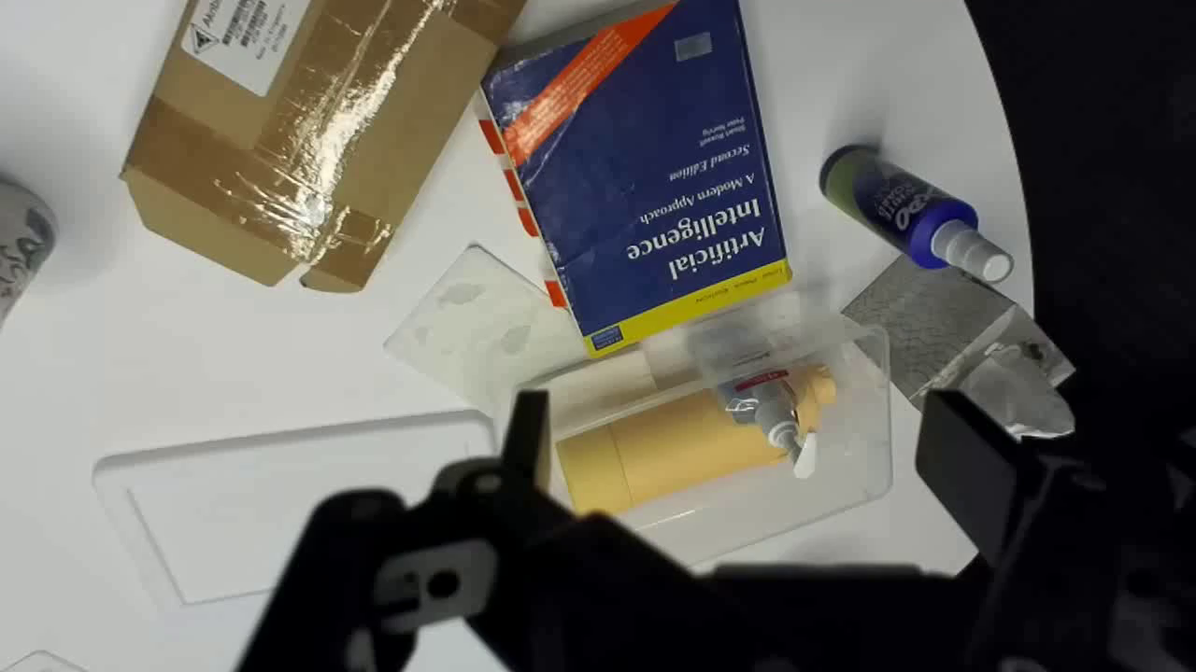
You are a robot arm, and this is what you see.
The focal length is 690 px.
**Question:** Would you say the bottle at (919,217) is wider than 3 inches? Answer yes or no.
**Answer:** no

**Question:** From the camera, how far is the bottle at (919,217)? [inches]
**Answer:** roughly 18 inches

